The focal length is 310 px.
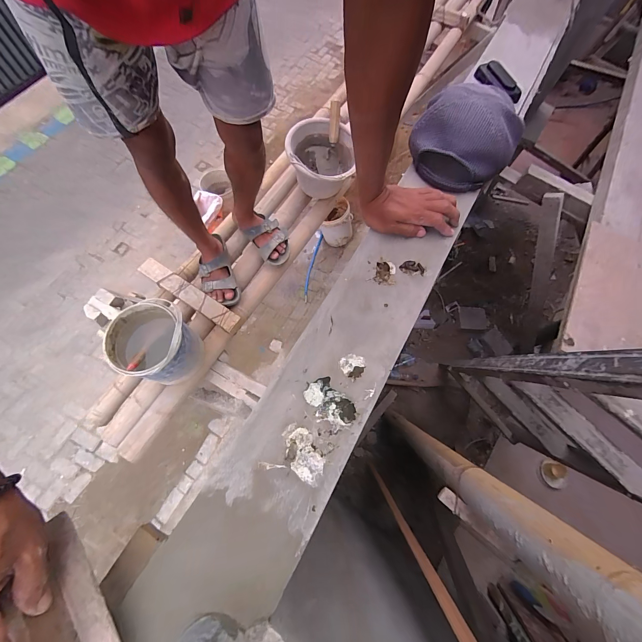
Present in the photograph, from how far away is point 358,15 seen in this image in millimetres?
290

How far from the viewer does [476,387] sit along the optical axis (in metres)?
1.725

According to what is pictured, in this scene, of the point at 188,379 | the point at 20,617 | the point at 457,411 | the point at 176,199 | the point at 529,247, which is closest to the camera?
the point at 20,617

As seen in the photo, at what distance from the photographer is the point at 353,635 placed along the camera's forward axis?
43.0 cm

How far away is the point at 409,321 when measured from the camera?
439 millimetres

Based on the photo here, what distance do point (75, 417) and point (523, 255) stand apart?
3368mm

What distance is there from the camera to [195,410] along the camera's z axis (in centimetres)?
215.7

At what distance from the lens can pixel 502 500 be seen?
1.789ft

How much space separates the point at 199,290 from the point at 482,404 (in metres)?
1.536

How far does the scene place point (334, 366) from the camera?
416mm

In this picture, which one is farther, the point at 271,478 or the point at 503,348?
the point at 503,348

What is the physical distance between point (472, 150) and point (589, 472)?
1190 millimetres

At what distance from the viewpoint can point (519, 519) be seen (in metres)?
0.483

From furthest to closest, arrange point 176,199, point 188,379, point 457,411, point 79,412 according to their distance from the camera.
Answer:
point 79,412, point 457,411, point 188,379, point 176,199

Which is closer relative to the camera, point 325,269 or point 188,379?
point 188,379

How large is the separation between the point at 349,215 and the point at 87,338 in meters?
2.031

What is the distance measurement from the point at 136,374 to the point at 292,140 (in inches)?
32.03

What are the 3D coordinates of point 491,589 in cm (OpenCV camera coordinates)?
(85.6, 134.5, 154.2)

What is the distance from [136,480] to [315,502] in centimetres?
218.0

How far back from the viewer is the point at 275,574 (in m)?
0.332

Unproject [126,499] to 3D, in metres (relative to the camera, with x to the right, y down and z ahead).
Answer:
(-1.208, 1.107, 1.909)

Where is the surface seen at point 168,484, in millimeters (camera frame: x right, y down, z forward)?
(-972, 1046, 1967)

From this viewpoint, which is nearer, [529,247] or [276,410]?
[276,410]
